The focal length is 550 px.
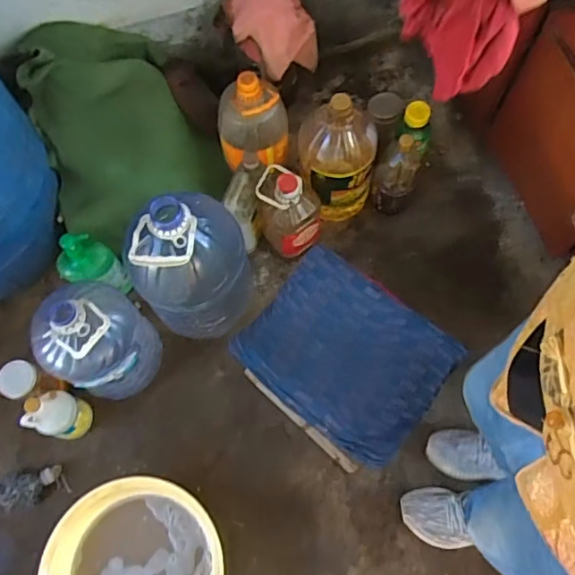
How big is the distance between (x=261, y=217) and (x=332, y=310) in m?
0.345

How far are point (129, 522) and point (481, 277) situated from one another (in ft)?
3.101

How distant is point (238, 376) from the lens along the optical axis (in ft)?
4.002

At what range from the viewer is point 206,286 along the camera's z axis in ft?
3.263

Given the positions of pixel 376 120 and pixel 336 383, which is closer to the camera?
pixel 336 383

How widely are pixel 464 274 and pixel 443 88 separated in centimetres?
76.5

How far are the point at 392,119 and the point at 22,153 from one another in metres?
0.788

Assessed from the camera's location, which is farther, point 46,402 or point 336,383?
point 46,402

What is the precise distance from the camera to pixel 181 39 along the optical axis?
1.313 m

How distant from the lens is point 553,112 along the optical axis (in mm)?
1215

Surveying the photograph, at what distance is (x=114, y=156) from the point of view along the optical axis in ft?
3.874

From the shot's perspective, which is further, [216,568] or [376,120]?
[376,120]

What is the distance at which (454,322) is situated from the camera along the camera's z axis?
1269 mm

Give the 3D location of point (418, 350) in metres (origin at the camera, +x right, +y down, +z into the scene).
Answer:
(0.228, 0.110, 0.953)

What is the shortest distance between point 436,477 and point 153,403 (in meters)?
0.635

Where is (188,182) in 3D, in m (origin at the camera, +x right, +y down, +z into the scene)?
(-0.229, -0.241, 1.259)

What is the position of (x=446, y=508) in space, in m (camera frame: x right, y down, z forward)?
(0.309, 0.429, 1.070)

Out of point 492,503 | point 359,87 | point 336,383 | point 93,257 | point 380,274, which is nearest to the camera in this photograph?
point 492,503

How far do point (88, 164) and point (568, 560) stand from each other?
1.091 meters

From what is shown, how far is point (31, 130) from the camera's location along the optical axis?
1.108 m

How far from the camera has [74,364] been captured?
964 millimetres

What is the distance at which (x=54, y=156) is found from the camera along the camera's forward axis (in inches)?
45.04

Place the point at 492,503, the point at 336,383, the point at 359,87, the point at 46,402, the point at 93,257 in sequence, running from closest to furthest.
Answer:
the point at 492,503, the point at 336,383, the point at 46,402, the point at 93,257, the point at 359,87
